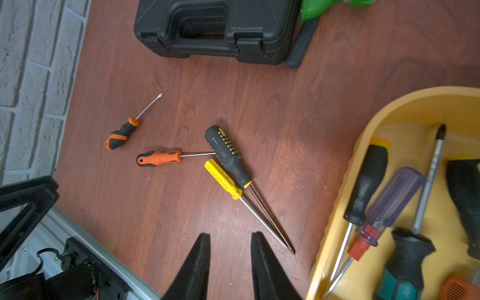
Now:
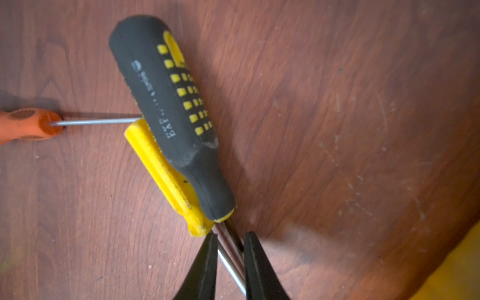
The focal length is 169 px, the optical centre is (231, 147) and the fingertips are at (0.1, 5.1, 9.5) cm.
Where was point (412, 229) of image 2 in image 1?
[323, 194]
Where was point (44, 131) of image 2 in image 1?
[178, 158]
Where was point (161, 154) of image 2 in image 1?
[220, 165]
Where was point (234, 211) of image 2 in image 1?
[251, 182]
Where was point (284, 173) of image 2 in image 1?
[268, 172]
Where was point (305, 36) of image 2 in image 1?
[270, 123]
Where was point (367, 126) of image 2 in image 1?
[295, 151]
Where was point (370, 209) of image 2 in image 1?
[304, 185]
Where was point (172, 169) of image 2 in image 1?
[224, 170]
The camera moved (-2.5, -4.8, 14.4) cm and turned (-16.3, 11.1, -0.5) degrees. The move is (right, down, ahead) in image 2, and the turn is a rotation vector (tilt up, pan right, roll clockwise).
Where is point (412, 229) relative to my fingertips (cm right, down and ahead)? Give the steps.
Same point in image 1: (323, 194)
Lens distortion: small
With the camera's turn undone = (323, 194) rotated by (16.3, -11.1, 0.5) degrees = (282, 144)
Disparity in x = 282 - 412 = -130 px
Pixels from centre = 282 - 231 = 51 px
Depth = (focal length * move right - pixels from centre * move ahead) / disparity = (169 * (-2.5) - 51 * 14.4) / (-130) = (-422.5 - 734.4) / (-130) = -1156.9 / (-130) = 8.9 cm
Right of the camera ~ 9.6 cm
Down from the camera ~ 4.1 cm
Offset = (right, down, depth) - fingertips = (9.6, 4.1, 8.9) - (0.1, 5.1, 9.5) = (9.5, -1.0, -0.6) cm
Between the fingers? no
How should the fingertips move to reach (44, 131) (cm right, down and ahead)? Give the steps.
Same point in image 1: (178, 158)
Lens distortion: small
With the camera's turn undone = (178, 158) rotated by (16.3, -11.1, 0.5) degrees = (137, 107)
Disparity in x = 137 - 44 = 93 px
Pixels from centre = 137 - 231 = -94 px
Depth = (focal length * move right - pixels from centre * move ahead) / disparity = (169 * (-2.5) - (-94) * 14.4) / 93 = (-422.5 - (-1353.6)) / 93 = 931.1 / 93 = 10.0 cm
Right of the camera = (x - centre x) * depth / focal length = (44 - 231) * 10.0 / 169 = -11.1 cm
Down from the camera = (y - centre y) * depth / focal length = (131 - 147) * 10.0 / 169 = -0.9 cm
Offset = (right, down, depth) - fingertips = (-11.1, -0.9, 10.0) - (0.1, 5.1, 9.5) = (-11.2, -6.0, 0.5) cm
Between the fingers? no
